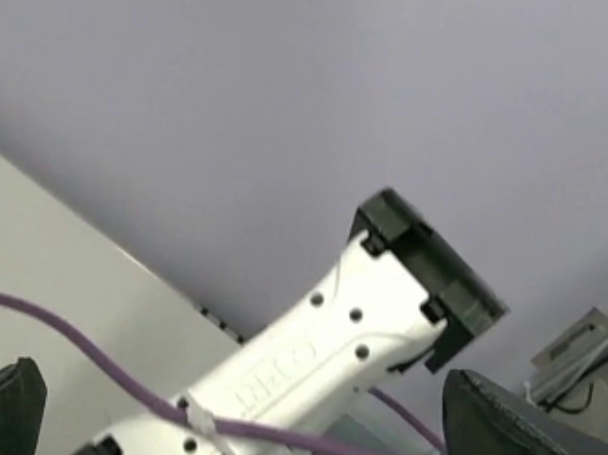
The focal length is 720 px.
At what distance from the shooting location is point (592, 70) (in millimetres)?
709

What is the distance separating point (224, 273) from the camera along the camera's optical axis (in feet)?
3.020

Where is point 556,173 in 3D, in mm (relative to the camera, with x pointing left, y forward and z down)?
(-260, 758, -54)

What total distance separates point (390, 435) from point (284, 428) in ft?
2.014

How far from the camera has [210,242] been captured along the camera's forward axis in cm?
90.7

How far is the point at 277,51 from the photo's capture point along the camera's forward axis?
30.96 inches

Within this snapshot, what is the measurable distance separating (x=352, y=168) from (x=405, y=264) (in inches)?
17.47

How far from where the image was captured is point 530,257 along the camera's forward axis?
0.804 meters

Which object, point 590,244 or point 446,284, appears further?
point 590,244

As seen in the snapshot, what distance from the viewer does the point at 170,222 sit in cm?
91.2

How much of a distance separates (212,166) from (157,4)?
0.623 feet

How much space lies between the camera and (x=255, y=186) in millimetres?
859

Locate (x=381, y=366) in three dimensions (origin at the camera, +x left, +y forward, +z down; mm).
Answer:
(-41, 378, 75)

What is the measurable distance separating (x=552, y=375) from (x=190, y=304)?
1.488 feet

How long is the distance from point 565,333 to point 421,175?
0.252m

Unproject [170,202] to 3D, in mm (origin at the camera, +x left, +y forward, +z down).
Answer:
(169, 901, -30)

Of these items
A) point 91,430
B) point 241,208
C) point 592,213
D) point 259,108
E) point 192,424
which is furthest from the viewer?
point 241,208

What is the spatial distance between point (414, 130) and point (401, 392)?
348 millimetres

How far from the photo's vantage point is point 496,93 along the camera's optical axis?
74.2 centimetres

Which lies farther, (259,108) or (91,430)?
(259,108)

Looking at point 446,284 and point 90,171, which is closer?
point 446,284

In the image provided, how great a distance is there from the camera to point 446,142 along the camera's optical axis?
30.56 inches

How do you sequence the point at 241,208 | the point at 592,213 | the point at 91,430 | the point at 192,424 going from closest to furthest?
the point at 192,424 < the point at 91,430 < the point at 592,213 < the point at 241,208
